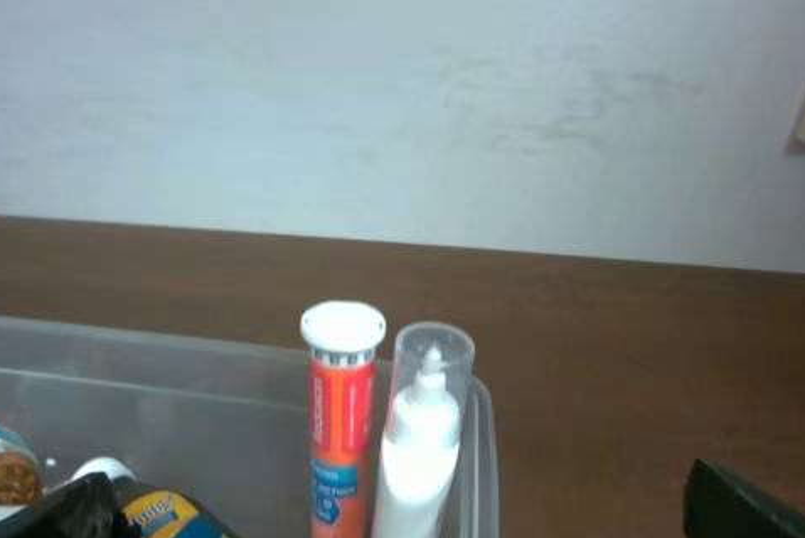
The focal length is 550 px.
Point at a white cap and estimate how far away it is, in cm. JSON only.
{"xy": [344, 326], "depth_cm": 21.9}
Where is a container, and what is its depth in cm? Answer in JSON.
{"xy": [150, 398], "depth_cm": 30.0}
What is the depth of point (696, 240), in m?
0.591
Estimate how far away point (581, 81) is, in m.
0.524
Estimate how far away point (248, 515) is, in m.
0.307
